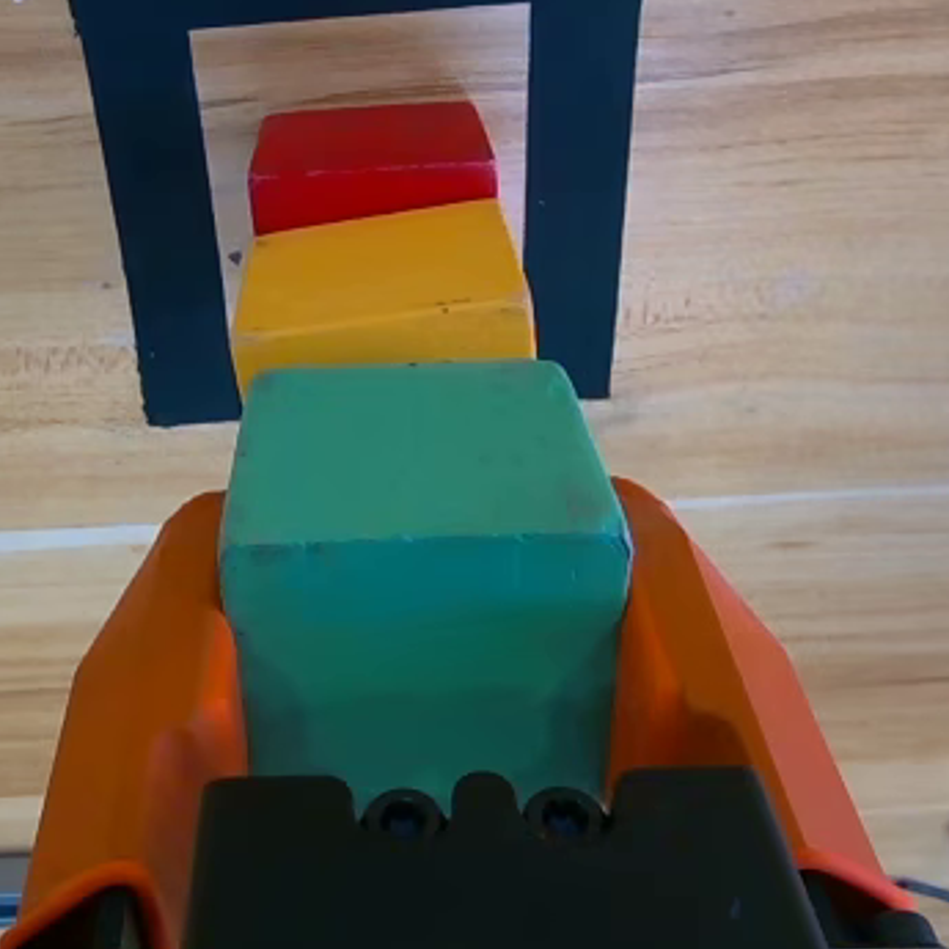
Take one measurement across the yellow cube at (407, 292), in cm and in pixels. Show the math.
True size ~ 4.0 cm
Edges: (234, 321), (522, 274)
Apparent size = sqrt((522 - 234)**2 + (321 - 274)**2) = 292 px
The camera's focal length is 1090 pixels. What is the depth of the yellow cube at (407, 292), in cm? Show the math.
Distance = focal length * true size / apparent size = 1090 * 4.0 / 292 = 14.9 cm
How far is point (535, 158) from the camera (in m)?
0.210
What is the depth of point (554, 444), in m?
0.120
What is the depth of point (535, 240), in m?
0.219
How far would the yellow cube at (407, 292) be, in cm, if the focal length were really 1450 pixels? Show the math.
Distance = focal length * true size / apparent size = 1450 * 4.0 / 292 = 19.9 cm
